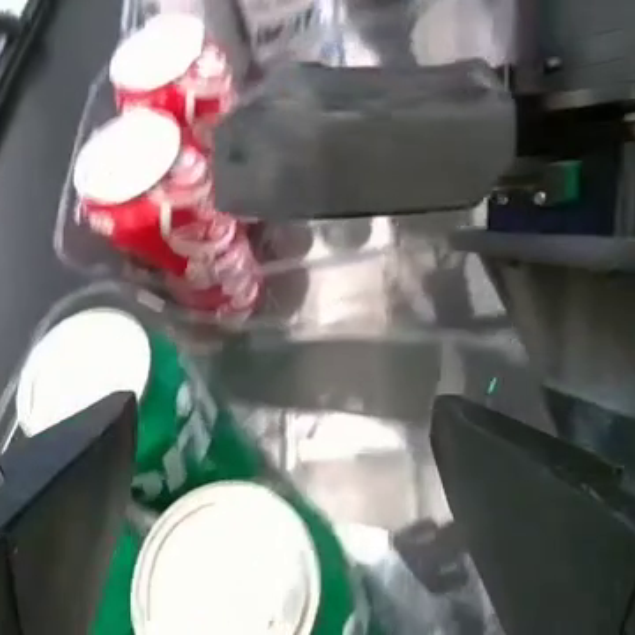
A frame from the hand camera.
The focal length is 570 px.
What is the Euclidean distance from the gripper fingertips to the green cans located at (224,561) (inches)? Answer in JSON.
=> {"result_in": 2.7}
